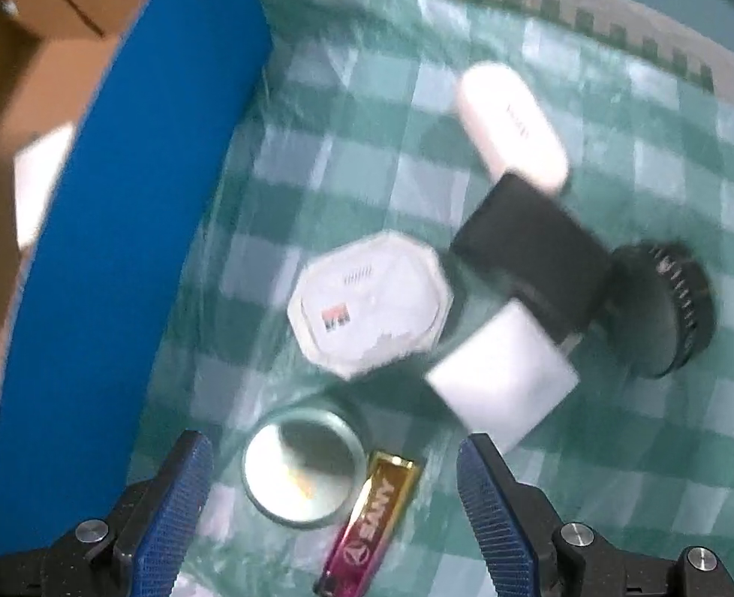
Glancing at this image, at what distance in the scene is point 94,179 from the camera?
126mm

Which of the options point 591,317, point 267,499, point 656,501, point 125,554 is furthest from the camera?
point 656,501

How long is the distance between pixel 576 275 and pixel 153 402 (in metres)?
0.203

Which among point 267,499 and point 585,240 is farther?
point 585,240

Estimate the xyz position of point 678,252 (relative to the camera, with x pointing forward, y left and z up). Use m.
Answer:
(0.163, -0.132, 0.021)

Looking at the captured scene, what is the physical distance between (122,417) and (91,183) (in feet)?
0.379

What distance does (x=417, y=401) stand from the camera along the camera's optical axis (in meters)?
0.208

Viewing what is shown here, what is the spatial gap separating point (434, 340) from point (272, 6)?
0.216 meters

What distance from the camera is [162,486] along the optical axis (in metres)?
0.080

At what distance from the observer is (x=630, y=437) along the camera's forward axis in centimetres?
20.2

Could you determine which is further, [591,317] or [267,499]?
[591,317]

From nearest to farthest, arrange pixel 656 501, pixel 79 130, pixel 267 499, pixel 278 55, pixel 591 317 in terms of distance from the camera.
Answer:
pixel 79 130, pixel 267 499, pixel 591 317, pixel 656 501, pixel 278 55

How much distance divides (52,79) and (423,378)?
1.002 feet

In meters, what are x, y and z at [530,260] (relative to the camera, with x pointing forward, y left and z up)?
(0.174, -0.064, 0.015)

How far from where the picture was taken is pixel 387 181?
222mm

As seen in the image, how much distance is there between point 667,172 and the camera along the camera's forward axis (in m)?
0.219

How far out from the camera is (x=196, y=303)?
21.6cm

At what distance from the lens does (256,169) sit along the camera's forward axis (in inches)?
8.84

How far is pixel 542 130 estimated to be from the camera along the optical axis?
19.7 centimetres

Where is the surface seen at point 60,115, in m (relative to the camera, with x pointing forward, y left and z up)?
(0.233, 0.193, 0.122)

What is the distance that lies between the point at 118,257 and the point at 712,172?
0.317 m

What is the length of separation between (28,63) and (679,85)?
1.464 ft

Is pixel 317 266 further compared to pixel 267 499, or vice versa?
pixel 317 266
